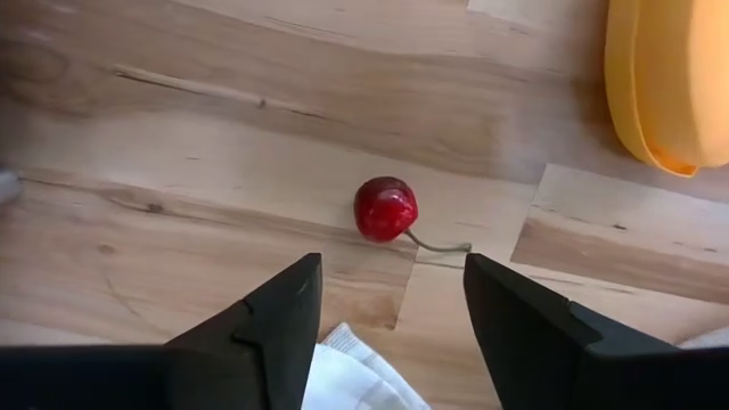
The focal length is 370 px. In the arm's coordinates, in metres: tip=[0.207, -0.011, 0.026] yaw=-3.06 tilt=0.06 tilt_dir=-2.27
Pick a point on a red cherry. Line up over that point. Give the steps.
Red cherry: pixel (386, 207)
Going straight down, the gripper lands at: (391, 235)
Offset right in the image ≈ -0.002 m
Offset up in the image ≈ 0.011 m
Image right, in the arm's axes = (cos(yaw), sin(yaw)) = (cos(-3.06), sin(-3.06)) = (-0.997, -0.082)
Image up, in the arm's axes = (-sin(yaw), cos(yaw)) = (0.082, -0.997)
Move = offset right × image right + offset up × image up = -0.002 × (-0.997, -0.082) + 0.011 × (0.082, -0.997) = (0.003, -0.011) m
New position = tip + move = (0.207, -0.011) + (0.003, -0.011) = (0.210, -0.022) m
Length of the move = √(0.003² + (-0.011)²) = 0.011 m
Lined up to begin with (within 0.02 m)? 0.011 < 0.02, so yes
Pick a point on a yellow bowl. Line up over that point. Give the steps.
Yellow bowl: pixel (666, 80)
Going straight down, the gripper lands at: (391, 235)
Offset right in the image ≈ 0.081 m
Offset up in the image ≈ 0.055 m
Image right, in the arm's axes = (cos(yaw), sin(yaw)) = (cos(-3.06), sin(-3.06)) = (-0.997, -0.082)
Image up, in the arm's axes = (-sin(yaw), cos(yaw)) = (0.082, -0.997)
Move = offset right × image right + offset up × image up = 0.081 × (-0.997, -0.082) + 0.055 × (0.082, -0.997) = (-0.076, -0.061) m
New position = tip + move = (0.207, -0.011) + (-0.076, -0.061) = (0.131, -0.072) m
Length of the move = √((-0.076)² + (-0.061)²) = 0.097 m
Lined up to begin with (within 0.02 m)? 0.097 ≥ 0.02, so no
